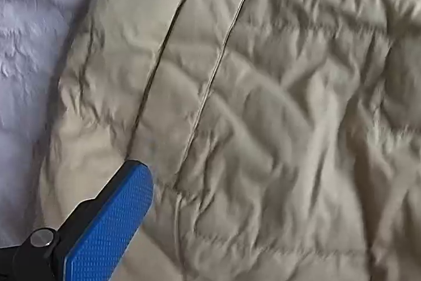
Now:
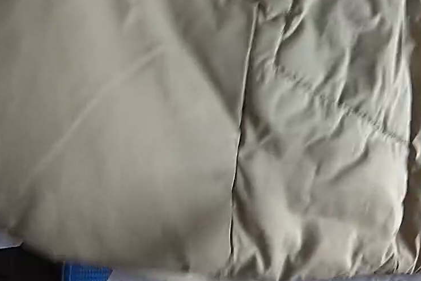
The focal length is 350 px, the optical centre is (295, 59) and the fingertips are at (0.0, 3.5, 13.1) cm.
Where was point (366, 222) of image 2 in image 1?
out of view
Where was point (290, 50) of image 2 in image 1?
[204, 220]
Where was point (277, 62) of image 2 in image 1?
[196, 230]
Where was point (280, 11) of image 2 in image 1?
[197, 193]
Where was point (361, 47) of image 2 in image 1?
[268, 198]
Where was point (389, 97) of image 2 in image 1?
[312, 226]
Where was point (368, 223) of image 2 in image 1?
out of view
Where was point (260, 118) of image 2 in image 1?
[190, 267]
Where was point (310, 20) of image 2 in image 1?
[221, 190]
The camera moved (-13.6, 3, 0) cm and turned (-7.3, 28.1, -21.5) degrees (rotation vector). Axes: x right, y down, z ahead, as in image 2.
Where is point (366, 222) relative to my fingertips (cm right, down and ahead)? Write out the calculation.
Same point in image 1: out of view, so can't triangulate
Estimated depth ≈ 12.9 cm
Right of the camera ≈ 2.9 cm
Down from the camera ≈ 6.6 cm
From the fingertips = (right, down, depth) - fingertips = (2.9, 6.6, 12.9) - (0.0, 3.5, 13.1) = (2.9, 3.1, -0.2) cm
Between the fingers? no
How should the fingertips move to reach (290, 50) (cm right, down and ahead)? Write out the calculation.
Same point in image 1: (204, 220)
Lens distortion: noticeable, but triangulation still works here
With the camera's turn undone = (204, 220) rotated by (7.3, -28.1, 21.5) degrees = (-82, 120)
Parallax in x = -82 - 290 = -372 px
Pixels from centre = -82 - 295 = -377 px
Depth = (focal length * move right - pixels from centre * move ahead) / parallax = (350 * (-13.6) - (-377) * 0) / (-372) = (-4760 - 0) / (-372) = -4760 / (-372) = 12.8 cm
Right of the camera = (x - centre x) * depth / focal length = (290 - 295) * 12.8 / 350 = -0.2 cm
Down from the camera = (y - centre y) * depth / focal length = (50 - 59) * 12.8 / 350 = -0.3 cm
From the fingertips = (right, down, depth) - fingertips = (-0.2, -0.3, 12.8) - (0.0, 3.5, 13.1) = (-0.2, -3.8, -0.3) cm
Between the fingers? no
